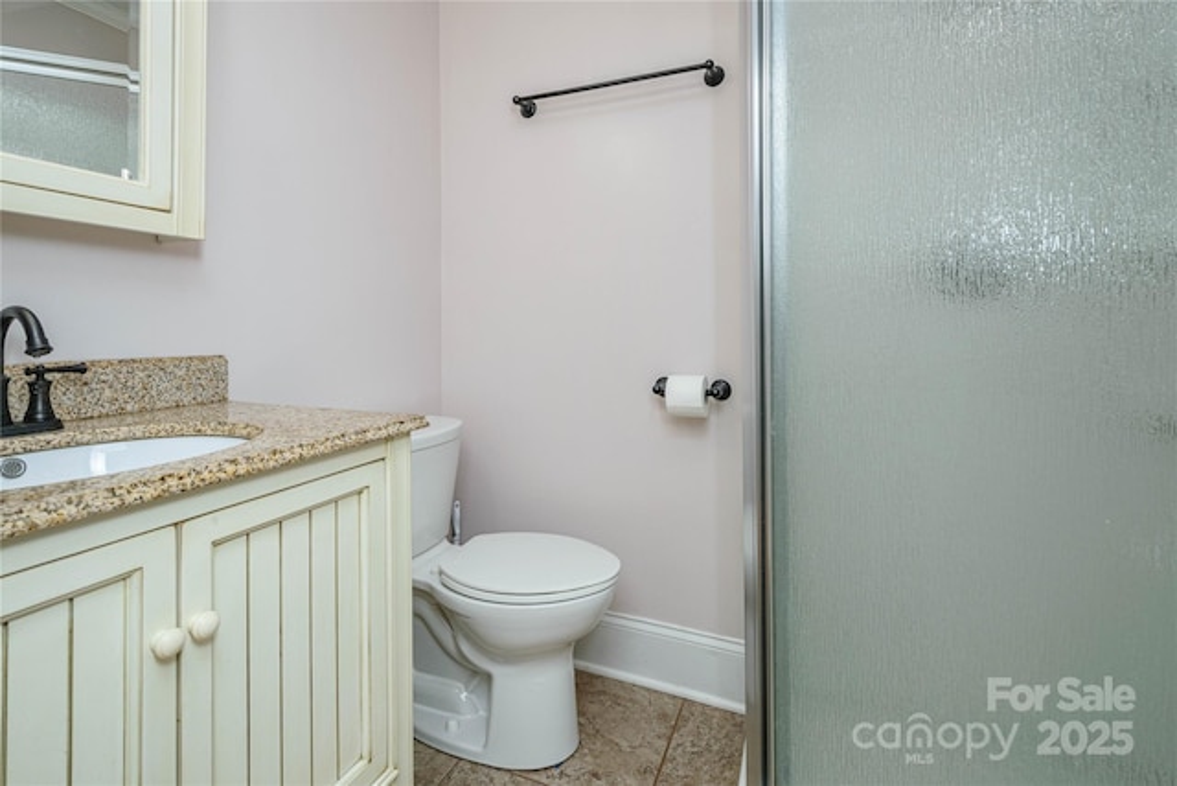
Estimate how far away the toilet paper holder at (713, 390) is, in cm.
156.0
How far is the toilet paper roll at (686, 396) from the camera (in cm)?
155.1
